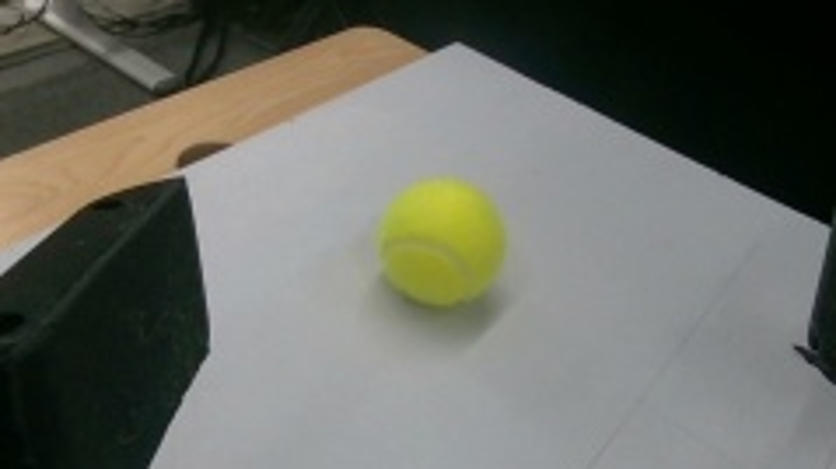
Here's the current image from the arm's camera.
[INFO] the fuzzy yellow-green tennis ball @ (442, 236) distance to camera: 37.3 centimeters
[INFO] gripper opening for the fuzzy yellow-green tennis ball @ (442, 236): 6.4 centimeters
